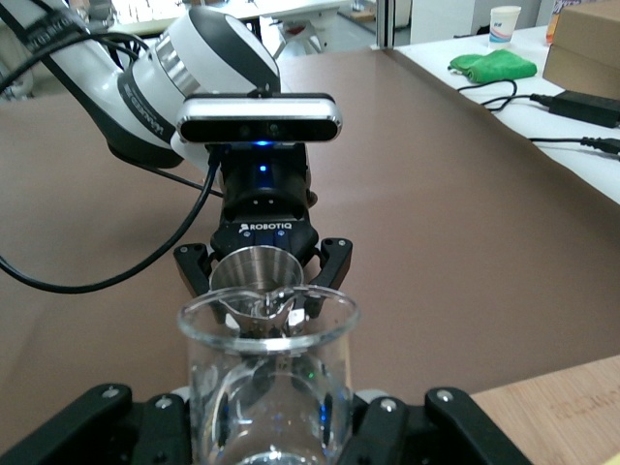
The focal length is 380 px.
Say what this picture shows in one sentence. A robot arm holds a metal cup at a clear glass beaker that is held by another gripper in the foreground, above a brown-covered work surface.
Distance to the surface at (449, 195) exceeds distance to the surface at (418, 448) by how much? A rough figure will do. 40 cm
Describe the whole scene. Two robot grippers face each other over a table with a brown covering, one holding a clear glass container in the foreground and the other a shiny metal cup just behind it. A white and grey robot arm with a camera mounted on it reaches in from the upper left. On a white surface at the upper right are a paper cup, a green cloth, black cables and a cardboard box.
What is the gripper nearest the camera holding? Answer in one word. Beaker
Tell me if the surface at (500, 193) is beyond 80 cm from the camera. Nope
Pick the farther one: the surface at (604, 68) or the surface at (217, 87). The surface at (604, 68)
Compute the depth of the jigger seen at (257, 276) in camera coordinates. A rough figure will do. 20 cm
